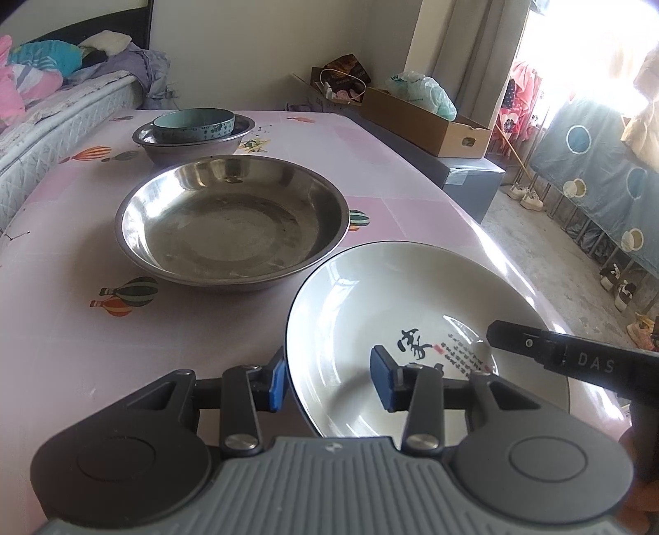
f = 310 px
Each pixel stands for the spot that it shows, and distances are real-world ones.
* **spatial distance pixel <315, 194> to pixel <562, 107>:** 237.0 centimetres
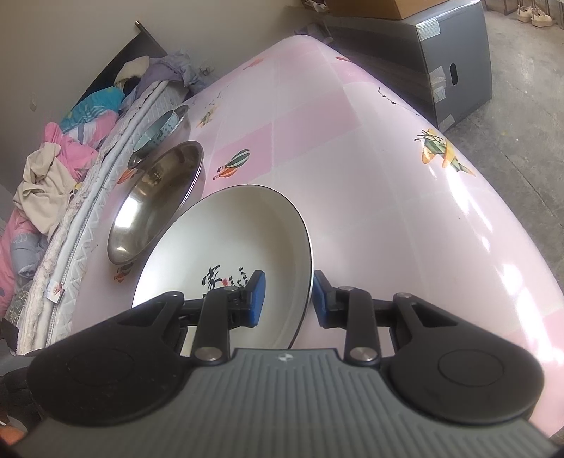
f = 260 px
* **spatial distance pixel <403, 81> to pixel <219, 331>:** 91.4 centimetres
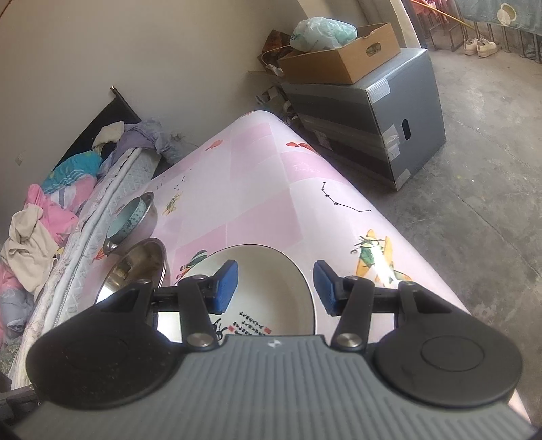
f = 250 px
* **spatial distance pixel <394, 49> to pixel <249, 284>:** 86.9 centimetres
